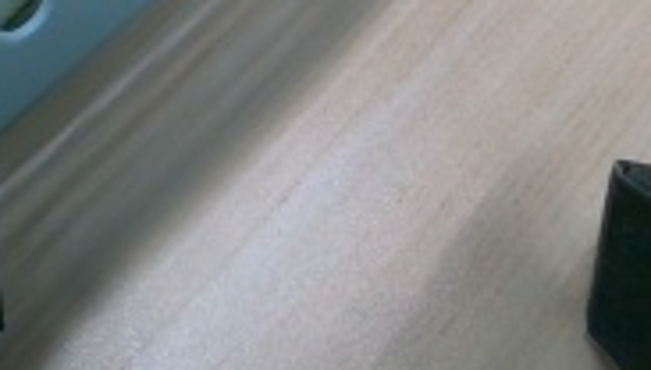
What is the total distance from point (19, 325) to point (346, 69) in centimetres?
6.2

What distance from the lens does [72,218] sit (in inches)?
4.11

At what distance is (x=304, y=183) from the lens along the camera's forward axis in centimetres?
11.2

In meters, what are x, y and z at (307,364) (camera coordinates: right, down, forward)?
(-0.003, 0.023, 0.100)

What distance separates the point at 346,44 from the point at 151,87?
32mm

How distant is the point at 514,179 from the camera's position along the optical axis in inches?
4.59

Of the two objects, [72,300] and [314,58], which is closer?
[72,300]

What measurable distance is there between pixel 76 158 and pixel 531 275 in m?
0.07

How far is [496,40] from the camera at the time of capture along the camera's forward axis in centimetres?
12.8

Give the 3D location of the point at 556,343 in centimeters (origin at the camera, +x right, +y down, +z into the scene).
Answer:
(3.0, 2.1, 10.6)

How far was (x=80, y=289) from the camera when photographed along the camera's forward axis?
0.10 meters

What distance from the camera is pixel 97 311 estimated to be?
0.10m

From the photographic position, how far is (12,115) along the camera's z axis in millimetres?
106

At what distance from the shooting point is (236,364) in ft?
0.32

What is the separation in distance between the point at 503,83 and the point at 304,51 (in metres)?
0.03

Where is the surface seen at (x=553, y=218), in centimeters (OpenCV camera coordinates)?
(3.2, 0.5, 11.5)

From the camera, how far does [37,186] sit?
0.347ft

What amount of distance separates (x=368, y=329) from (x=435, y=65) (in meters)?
0.04
